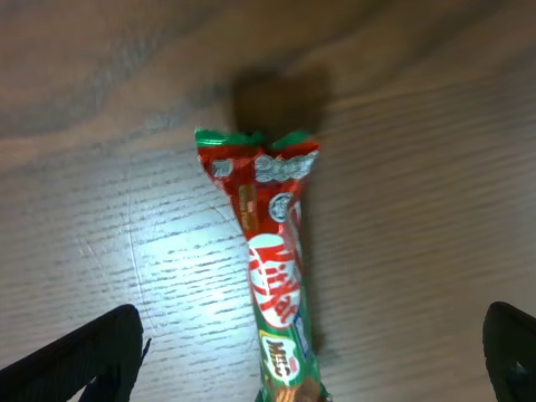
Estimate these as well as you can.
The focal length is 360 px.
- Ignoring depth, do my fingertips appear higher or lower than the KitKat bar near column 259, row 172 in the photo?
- The fingertips are lower in the photo.
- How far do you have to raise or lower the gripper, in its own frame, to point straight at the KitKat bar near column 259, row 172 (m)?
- Move the gripper 0.032 metres up.
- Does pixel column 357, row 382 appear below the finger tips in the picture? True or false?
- True.
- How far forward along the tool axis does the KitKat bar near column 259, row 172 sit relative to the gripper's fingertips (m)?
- I'd say 0.035 metres.
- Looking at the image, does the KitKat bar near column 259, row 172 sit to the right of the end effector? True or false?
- false
